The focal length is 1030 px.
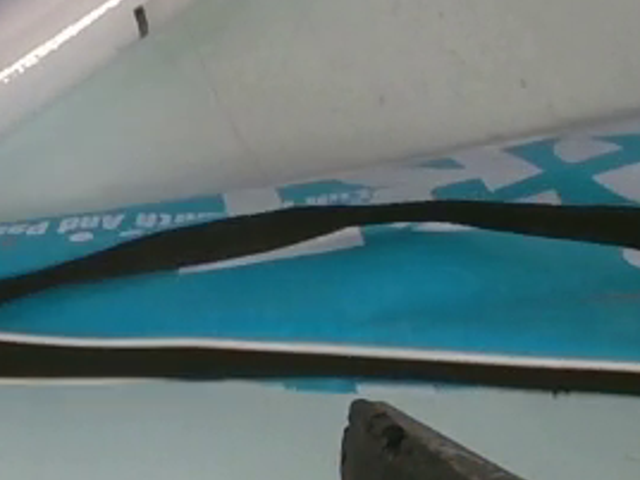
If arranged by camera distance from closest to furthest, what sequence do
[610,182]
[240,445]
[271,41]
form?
[240,445]
[610,182]
[271,41]

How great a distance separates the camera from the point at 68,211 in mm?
563

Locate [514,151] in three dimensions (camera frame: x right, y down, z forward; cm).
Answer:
(9.5, -4.5, 58.1)

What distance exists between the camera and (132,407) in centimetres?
51.5

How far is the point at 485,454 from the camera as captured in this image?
1.696ft

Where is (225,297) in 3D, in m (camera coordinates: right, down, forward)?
(-0.045, 0.027, 0.482)

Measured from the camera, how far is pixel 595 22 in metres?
0.631

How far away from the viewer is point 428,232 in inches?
20.08

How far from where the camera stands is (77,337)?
0.479 metres

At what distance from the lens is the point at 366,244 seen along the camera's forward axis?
502 millimetres

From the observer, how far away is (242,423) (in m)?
0.515

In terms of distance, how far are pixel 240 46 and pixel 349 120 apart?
0.080 meters

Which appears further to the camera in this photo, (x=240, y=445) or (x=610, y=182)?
(x=610, y=182)

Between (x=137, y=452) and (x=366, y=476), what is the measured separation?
1.250 ft

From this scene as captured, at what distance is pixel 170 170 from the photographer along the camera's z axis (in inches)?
22.73

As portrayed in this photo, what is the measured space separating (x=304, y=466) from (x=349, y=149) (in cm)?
18.0

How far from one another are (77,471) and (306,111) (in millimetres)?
240

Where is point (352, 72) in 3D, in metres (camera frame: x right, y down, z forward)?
(0.014, -0.094, 0.611)

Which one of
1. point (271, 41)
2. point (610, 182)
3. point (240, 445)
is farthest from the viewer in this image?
point (271, 41)

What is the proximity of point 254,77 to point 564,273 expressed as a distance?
207 mm

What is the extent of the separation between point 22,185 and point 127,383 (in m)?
0.136
